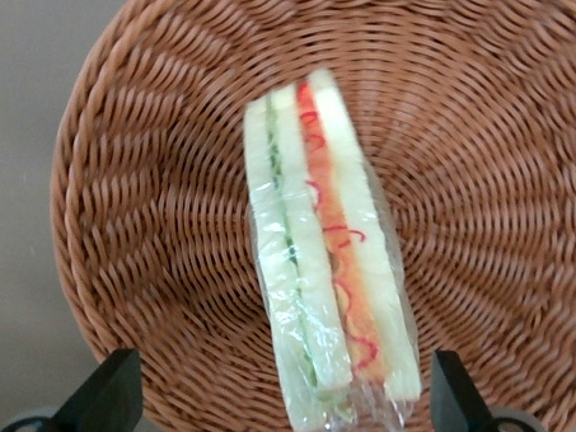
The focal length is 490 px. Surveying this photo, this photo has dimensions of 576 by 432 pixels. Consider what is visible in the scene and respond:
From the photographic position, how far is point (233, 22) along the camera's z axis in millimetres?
231

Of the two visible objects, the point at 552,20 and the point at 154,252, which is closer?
the point at 552,20

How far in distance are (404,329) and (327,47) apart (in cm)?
14.6

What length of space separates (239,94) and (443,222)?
0.129 meters

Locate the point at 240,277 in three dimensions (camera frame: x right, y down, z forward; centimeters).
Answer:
(-2.6, 3.4, 28.0)

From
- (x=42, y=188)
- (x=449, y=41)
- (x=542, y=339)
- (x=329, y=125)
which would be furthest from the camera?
(x=42, y=188)

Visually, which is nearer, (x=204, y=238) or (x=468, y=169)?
(x=468, y=169)

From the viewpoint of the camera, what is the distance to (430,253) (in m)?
0.269

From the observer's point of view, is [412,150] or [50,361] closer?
[412,150]

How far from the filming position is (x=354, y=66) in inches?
9.66

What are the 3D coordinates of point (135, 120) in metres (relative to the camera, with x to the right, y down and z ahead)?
(-0.073, -0.046, 0.241)

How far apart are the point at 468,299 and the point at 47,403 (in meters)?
0.275

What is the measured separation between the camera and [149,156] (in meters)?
0.262

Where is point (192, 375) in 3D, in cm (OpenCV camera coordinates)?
(-5.2, 8.8, 28.1)

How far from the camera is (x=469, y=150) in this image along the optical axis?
25.0cm

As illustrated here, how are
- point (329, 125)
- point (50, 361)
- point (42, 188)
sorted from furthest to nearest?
point (50, 361), point (42, 188), point (329, 125)

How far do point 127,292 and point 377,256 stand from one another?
14.7cm

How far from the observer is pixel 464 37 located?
23.8 cm

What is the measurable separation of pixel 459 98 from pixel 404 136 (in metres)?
0.033

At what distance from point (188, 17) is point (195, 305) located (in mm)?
160

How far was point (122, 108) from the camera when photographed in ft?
0.764

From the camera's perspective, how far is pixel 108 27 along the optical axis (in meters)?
0.209

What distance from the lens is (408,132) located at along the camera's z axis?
0.827 feet
